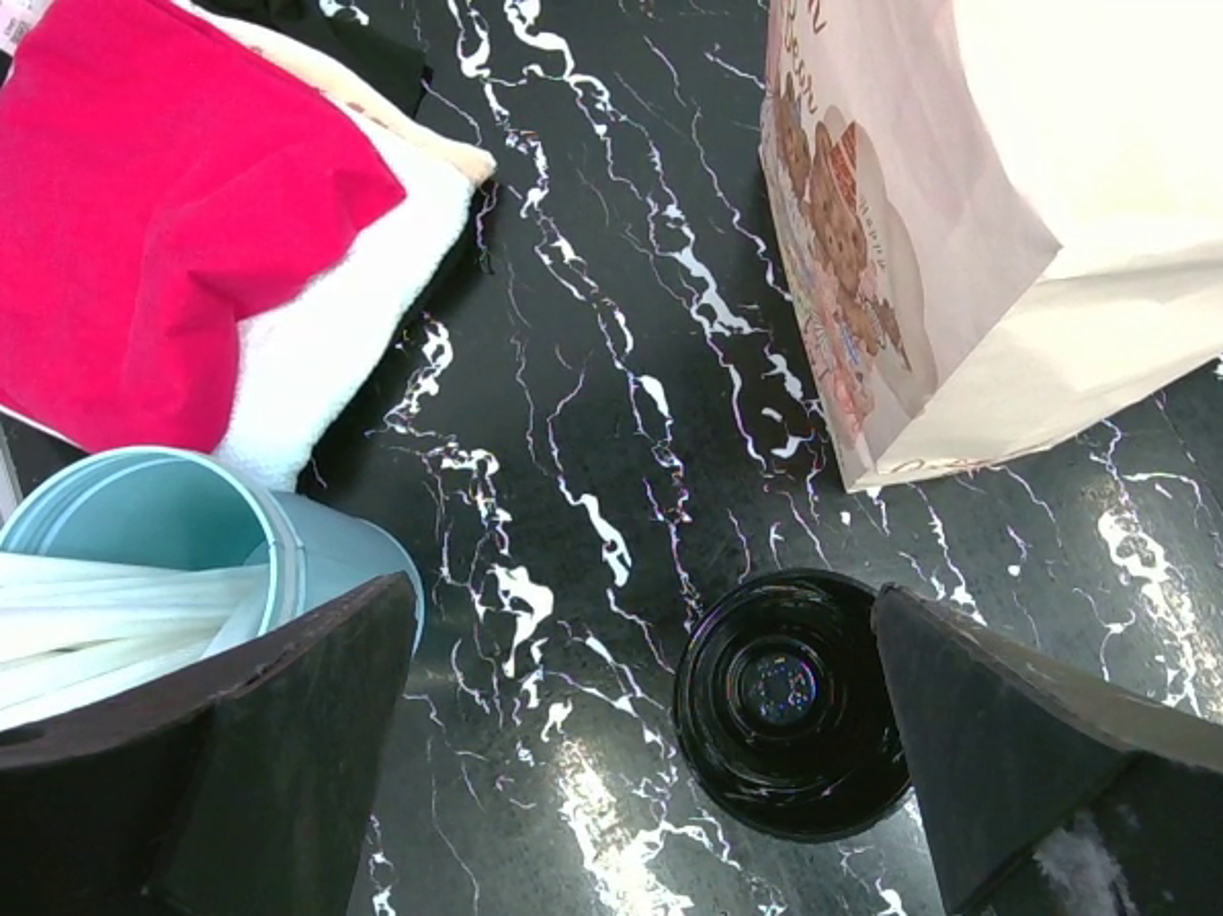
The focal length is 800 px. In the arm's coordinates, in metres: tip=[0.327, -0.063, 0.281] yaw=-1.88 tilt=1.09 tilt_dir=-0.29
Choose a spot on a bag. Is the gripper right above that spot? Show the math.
Bag: at (1039, 203)
Spot straight below the gripper: (675, 655)
Offset right in the image: about 0.082 m
Offset up in the image: about 0.084 m
Image right, in the arm's axes = (cos(yaw), sin(yaw)) = (cos(-1.88), sin(-1.88)) = (-0.304, -0.953)
Image up, in the arm's axes = (-sin(yaw), cos(yaw)) = (0.953, -0.304)
Move = offset right * image right + offset up * image up = 0.082 * (-0.304, -0.953) + 0.084 * (0.953, -0.304) = (0.055, -0.104) m
New position = tip + move = (0.327, -0.063) + (0.055, -0.104) = (0.382, -0.167) m
Distance to move = sqrt(0.055^2 + (-0.104)^2) = 0.118 m
Lined up (within 0.02 m)? 0.118 >= 0.02, so no
